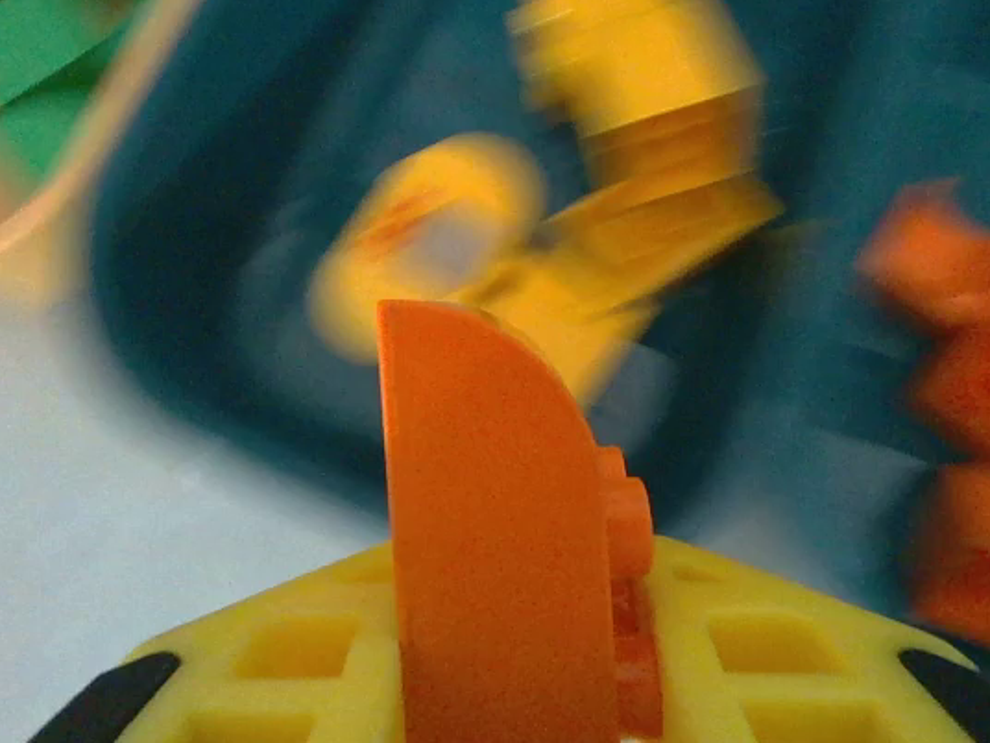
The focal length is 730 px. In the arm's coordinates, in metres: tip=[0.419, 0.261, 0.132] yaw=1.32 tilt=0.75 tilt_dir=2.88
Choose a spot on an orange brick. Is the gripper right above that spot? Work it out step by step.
Orange brick: pixel (486, 485)
Spot straight below the gripper: (534, 575)
Gap right in the image ~ -0.005 m
Gap up in the image ~ 0.010 m
Image right, in the arm's axes = (cos(yaw), sin(yaw)) = (cos(1.32), sin(1.32)) = (0.248, 0.969)
Image up, in the arm's axes = (-sin(yaw), cos(yaw)) = (-0.969, 0.248)
Move = gap right * image right + gap up * image up = -0.005 * (0.248, 0.969) + 0.010 * (-0.969, 0.248) = (-0.011, -0.002) m
Goal = tip + move = (0.419, 0.261) + (-0.011, -0.002) = (0.408, 0.259) m
Distance to move = sqrt((-0.011)**2 + (-0.002)**2) = 0.011 m
Lined up (within 0.02 m)? 0.011 < 0.02, so yes
